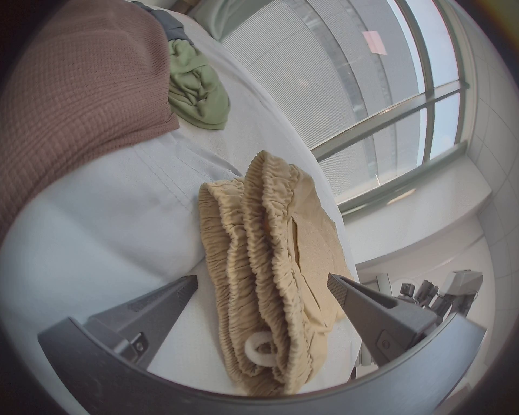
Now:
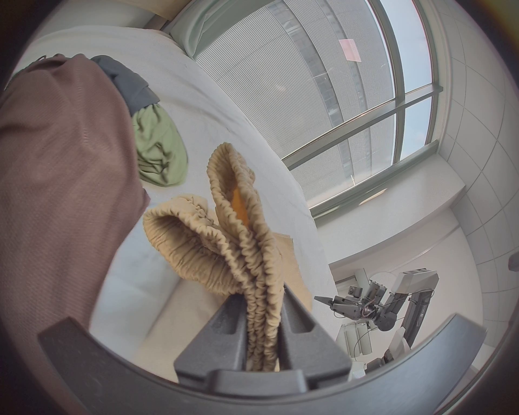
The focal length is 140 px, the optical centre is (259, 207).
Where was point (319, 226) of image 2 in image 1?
[345, 222]
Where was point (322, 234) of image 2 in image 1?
[348, 233]
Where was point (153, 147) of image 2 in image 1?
[190, 73]
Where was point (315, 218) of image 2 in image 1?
[341, 214]
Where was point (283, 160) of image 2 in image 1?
[310, 150]
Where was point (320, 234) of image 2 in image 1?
[347, 232]
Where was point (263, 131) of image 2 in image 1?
[292, 119]
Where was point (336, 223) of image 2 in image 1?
[362, 222]
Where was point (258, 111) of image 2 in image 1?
[287, 98]
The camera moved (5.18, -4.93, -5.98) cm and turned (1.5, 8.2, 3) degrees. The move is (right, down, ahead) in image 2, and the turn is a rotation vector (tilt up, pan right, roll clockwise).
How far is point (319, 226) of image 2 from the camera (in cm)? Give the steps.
In image 1: (345, 222)
Lens distortion: too large to triangulate
Depth ~ 214.4 cm
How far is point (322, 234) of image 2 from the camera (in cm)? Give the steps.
In image 1: (348, 233)
Lens distortion: too large to triangulate
Depth ~ 206.4 cm
